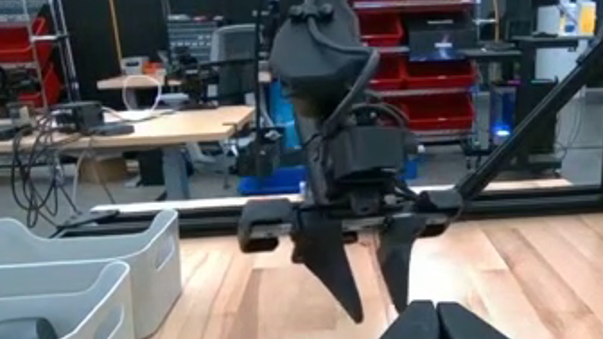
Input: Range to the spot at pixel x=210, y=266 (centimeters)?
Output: 67.0 centimeters
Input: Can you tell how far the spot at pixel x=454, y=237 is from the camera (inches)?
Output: 27.2 inches
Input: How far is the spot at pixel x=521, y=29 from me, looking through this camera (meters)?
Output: 3.732 meters
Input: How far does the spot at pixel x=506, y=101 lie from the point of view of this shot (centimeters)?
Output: 371.4 centimeters
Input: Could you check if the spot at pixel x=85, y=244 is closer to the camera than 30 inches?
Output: yes
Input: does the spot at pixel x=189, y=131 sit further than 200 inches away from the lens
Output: no
